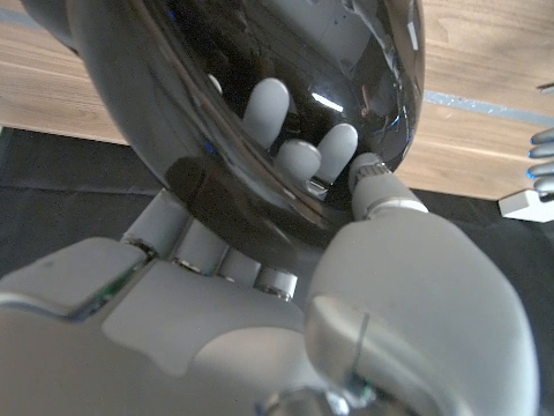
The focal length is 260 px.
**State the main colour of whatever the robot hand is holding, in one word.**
Black

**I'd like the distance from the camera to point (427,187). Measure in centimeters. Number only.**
71.9

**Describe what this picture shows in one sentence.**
A grey robotic hand grips a glossy, dark, curved object in front of a wood-grain surface and black fabric, with part of another robotic hand at the right edge.

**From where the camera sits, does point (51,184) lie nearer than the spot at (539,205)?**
yes

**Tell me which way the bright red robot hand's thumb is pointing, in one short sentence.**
The robot hand isn't bright red but grey, and its thumb points up towards the object it's holding.

